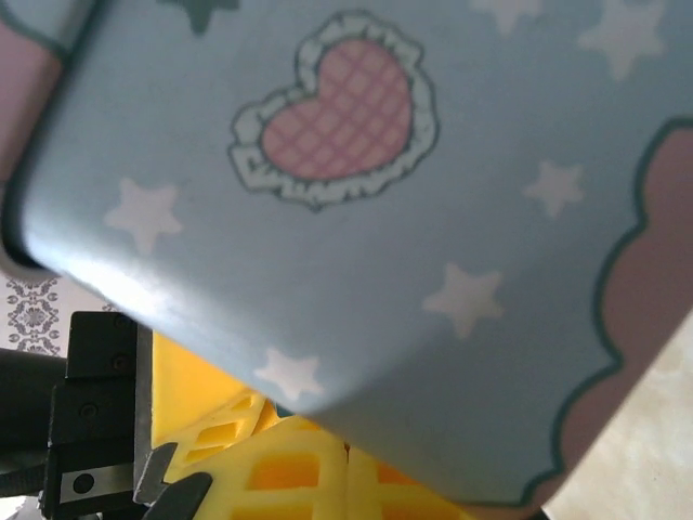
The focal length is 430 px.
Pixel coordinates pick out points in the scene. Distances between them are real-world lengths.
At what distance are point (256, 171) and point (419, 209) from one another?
0.016 metres

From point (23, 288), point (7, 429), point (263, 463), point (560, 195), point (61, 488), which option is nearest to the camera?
point (560, 195)

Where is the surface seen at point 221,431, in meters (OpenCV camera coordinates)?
(-0.033, 0.043, 0.110)

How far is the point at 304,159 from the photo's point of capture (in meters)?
0.041

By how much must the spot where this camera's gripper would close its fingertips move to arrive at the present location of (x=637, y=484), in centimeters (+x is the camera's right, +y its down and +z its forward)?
(10.0, 4.1, 5.3)

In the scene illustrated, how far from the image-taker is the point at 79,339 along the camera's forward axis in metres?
0.148

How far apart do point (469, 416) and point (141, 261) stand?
0.125 feet

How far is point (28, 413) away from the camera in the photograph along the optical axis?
0.188 m

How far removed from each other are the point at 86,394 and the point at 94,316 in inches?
1.06

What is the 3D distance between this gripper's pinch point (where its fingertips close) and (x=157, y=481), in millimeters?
64

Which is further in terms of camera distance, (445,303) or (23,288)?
(23,288)

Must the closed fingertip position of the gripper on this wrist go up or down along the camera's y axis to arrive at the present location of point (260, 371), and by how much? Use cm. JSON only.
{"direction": "up", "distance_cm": 2.4}

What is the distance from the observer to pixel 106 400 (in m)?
0.148

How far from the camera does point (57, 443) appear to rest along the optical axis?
0.139m

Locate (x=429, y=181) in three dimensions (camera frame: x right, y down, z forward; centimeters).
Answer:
(0.8, -0.8, 4.0)

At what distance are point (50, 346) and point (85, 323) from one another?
2.140 ft

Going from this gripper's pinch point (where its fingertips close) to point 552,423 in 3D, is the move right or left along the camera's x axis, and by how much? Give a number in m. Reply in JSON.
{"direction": "right", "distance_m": 0.021}

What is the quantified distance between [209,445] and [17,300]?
730 mm

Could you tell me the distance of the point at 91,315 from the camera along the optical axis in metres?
0.152

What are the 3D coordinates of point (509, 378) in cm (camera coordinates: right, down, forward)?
(1.7, 1.2, 4.3)

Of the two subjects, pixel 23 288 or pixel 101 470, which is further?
pixel 23 288

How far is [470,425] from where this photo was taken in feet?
0.146

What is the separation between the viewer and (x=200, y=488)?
60mm

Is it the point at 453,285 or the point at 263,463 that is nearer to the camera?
the point at 453,285

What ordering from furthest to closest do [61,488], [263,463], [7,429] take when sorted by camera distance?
1. [7,429]
2. [61,488]
3. [263,463]

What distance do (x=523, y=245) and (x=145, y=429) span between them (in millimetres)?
111

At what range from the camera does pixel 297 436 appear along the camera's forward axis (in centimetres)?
7.5
